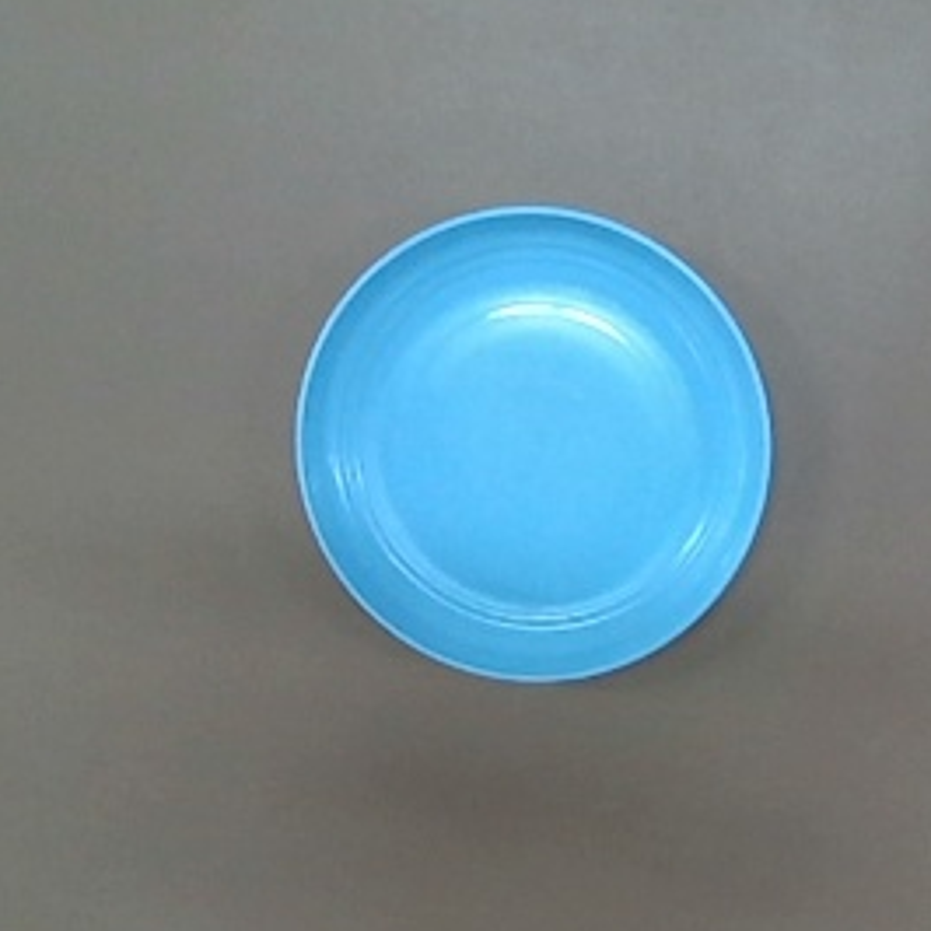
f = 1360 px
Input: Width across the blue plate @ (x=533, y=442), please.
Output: 19.7 centimetres
